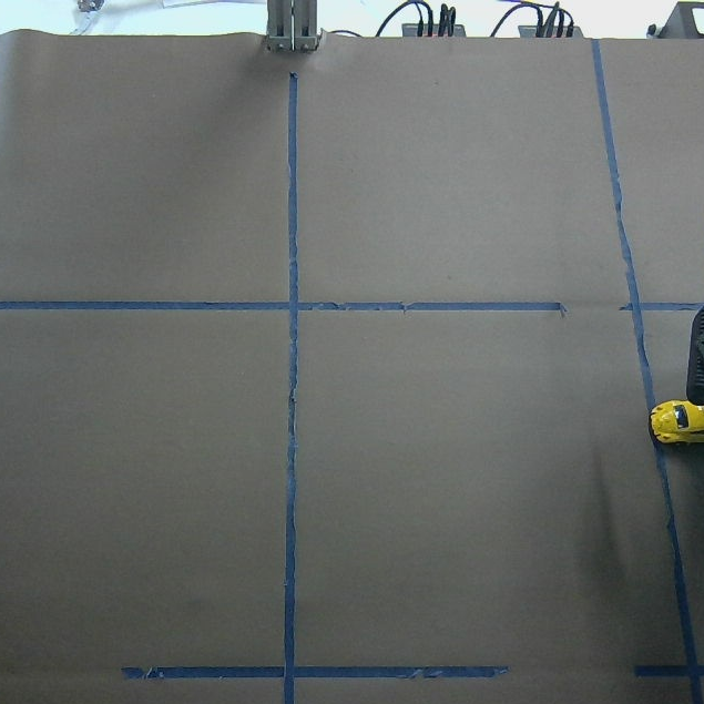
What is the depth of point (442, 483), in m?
0.826
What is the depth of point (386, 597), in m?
0.784
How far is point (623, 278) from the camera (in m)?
0.915
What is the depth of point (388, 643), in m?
0.767
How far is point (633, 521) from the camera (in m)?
0.815
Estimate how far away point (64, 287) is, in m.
0.902
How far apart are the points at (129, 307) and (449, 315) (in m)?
0.370
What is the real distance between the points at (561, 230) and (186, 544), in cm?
57.7
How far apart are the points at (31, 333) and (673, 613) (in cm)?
75.3
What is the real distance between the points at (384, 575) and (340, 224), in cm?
42.0
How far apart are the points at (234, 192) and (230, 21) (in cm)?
40.6
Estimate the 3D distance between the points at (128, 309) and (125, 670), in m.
0.394
